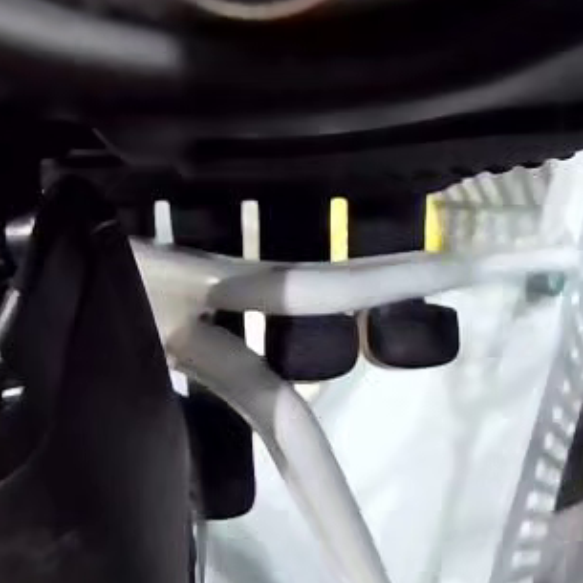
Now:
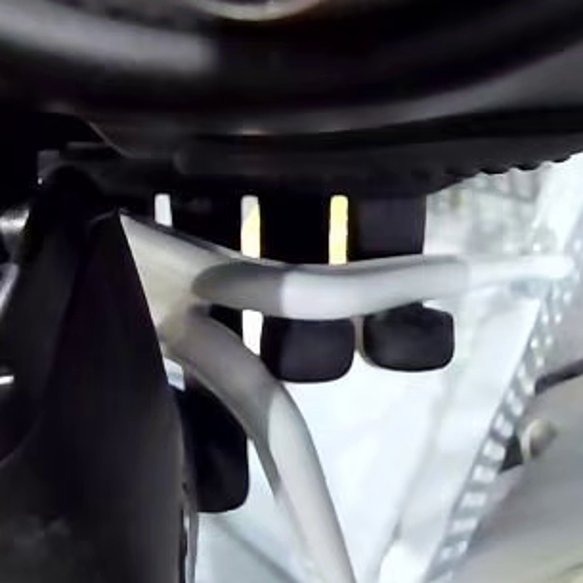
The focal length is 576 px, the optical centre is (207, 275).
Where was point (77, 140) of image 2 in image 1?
on the gripper
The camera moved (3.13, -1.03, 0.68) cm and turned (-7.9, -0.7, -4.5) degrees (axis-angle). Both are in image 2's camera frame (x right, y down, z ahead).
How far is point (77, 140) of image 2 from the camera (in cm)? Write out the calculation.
Same point in image 1: it moves with the camera, so can't triangulate
Depth by eye ~ 6.8 cm
